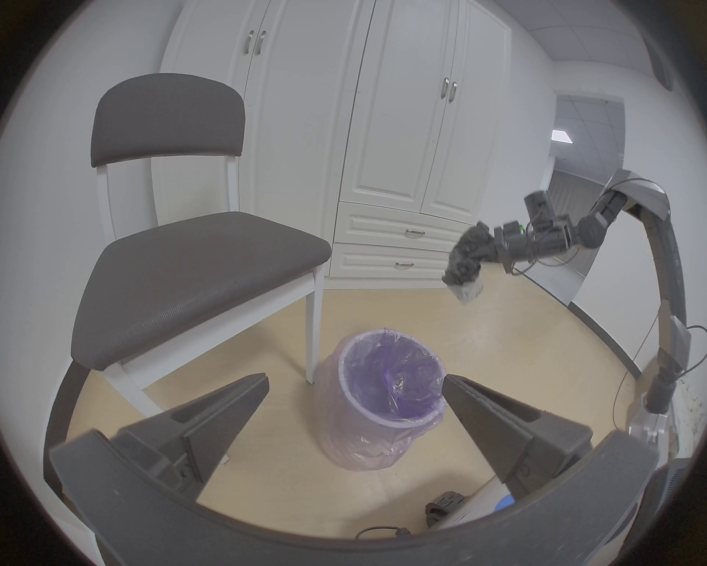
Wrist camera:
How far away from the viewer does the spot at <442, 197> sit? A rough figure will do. About 844mm.
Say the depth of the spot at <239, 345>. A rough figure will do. It's 602mm away.
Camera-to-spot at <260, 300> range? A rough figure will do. The depth is 254mm.
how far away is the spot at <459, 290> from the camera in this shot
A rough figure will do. Roughly 392mm.
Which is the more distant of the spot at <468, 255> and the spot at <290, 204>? That would be the spot at <290, 204>.
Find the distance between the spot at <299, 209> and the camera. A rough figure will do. Maybe 730mm.
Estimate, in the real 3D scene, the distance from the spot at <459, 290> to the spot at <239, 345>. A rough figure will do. About 706mm, straight-line.
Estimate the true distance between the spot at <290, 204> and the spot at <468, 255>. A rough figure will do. Around 658mm.
